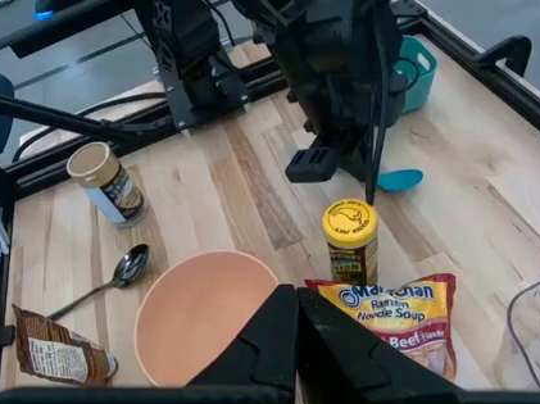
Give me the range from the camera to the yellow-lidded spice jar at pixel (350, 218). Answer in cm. about 37.3 cm
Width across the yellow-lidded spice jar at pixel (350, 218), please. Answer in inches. about 1.7 in
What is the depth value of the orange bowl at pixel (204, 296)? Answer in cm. about 45.5 cm
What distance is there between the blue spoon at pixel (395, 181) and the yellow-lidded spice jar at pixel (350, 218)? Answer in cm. about 17.4 cm
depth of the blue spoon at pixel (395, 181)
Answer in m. about 0.515 m
